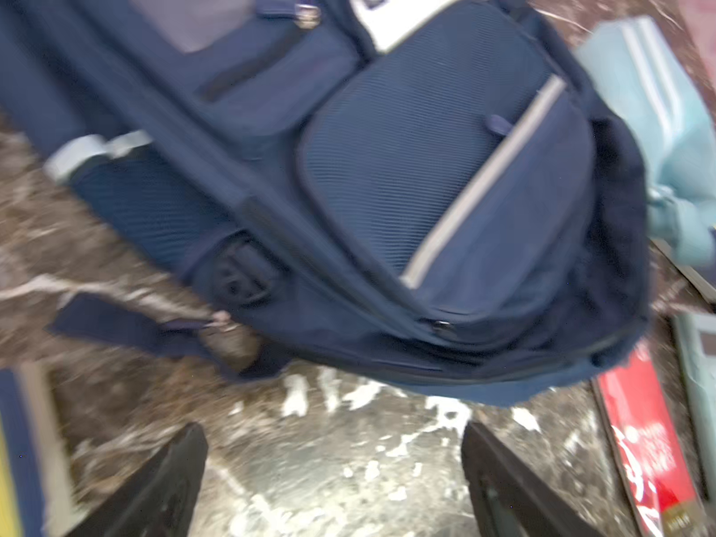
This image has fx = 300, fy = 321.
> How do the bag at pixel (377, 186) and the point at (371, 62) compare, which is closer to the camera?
The bag at pixel (377, 186) is in front.
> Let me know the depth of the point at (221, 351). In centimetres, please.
Depth: 17.9 cm.
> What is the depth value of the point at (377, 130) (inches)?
7.5 in, roughly.
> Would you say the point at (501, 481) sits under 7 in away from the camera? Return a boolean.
true
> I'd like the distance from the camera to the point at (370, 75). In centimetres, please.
Depth: 19.8 cm.
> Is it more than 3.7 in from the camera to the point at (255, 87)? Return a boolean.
true
